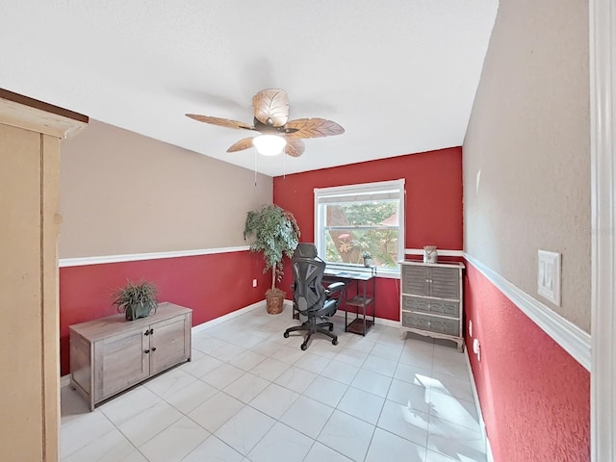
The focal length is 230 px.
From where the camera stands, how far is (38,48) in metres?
1.34

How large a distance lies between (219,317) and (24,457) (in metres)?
2.81

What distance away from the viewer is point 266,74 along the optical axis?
1535mm

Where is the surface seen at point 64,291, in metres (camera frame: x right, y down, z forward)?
(-2.10, 0.52, 2.02)

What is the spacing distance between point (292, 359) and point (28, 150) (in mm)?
2434

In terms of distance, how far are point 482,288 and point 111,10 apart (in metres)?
2.60

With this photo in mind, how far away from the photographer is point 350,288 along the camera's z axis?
3.54m

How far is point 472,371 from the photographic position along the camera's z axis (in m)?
2.09

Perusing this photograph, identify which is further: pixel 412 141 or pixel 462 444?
pixel 412 141

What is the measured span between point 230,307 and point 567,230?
3636mm

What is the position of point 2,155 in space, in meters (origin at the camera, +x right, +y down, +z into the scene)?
(-0.81, -0.20, 0.62)

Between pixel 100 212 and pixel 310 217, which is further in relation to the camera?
pixel 310 217

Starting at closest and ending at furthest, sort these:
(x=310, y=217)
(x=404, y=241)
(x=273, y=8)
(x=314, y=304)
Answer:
(x=273, y=8) → (x=314, y=304) → (x=404, y=241) → (x=310, y=217)

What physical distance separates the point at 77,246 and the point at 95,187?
1.87 ft

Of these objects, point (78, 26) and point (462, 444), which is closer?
point (78, 26)

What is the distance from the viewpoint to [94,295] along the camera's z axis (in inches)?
86.6

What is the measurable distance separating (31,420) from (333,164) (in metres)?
3.49

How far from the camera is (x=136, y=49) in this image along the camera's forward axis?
1346 millimetres

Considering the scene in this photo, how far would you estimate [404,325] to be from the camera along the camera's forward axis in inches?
112

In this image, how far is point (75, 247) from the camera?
2.10 metres

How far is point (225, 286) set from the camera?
136 inches

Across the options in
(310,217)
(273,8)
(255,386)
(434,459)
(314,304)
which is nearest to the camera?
(273,8)

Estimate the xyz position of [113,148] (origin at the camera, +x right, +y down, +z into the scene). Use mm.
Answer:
(-1930, -815, 2318)
